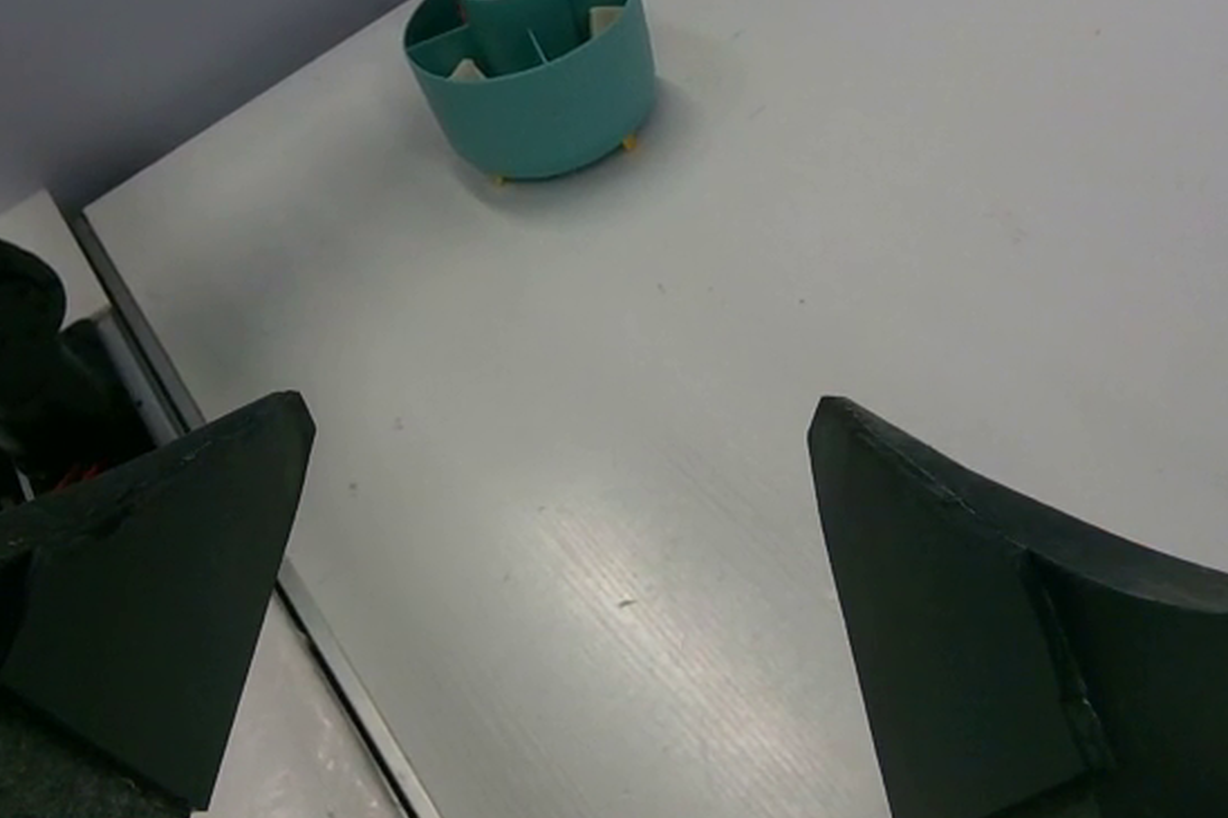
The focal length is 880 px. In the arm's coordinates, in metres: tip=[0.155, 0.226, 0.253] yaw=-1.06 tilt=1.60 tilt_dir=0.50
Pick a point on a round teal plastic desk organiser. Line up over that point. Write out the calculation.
Round teal plastic desk organiser: at (561, 97)
Going straight down, the gripper lands at: (749, 776)
Error right in the image ≈ -0.056 m
Error up in the image ≈ 0.335 m
Image right, in the arm's axes = (cos(yaw), sin(yaw)) = (cos(-1.06), sin(-1.06)) = (0.489, -0.872)
Image up, in the arm's axes = (-sin(yaw), cos(yaw)) = (0.872, 0.489)
Move = error right × image right + error up × image up = -0.056 × (0.489, -0.872) + 0.335 × (0.872, 0.489) = (0.265, 0.213) m
Target = tip + move = (0.155, 0.226) + (0.265, 0.213) = (0.420, 0.439) m
Length of the move = √(0.265² + 0.213²) = 0.340 m
Already lined up (within 0.02 m)? 0.340 ≥ 0.02, so no
